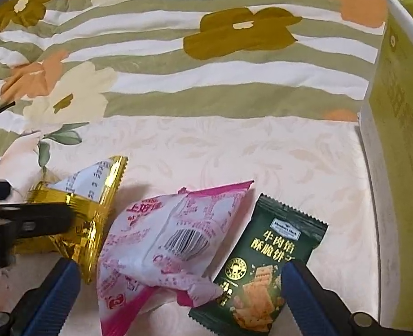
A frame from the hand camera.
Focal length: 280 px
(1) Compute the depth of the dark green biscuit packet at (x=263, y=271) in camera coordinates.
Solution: 16.1 cm
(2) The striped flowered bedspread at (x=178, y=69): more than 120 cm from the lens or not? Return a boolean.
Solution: false
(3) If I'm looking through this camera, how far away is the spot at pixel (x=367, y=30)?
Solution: 55.3 cm
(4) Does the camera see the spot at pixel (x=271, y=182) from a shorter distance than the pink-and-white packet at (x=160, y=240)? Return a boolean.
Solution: false
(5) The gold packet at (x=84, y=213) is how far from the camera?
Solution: 16.0 cm
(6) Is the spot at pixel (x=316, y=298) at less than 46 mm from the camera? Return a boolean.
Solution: false
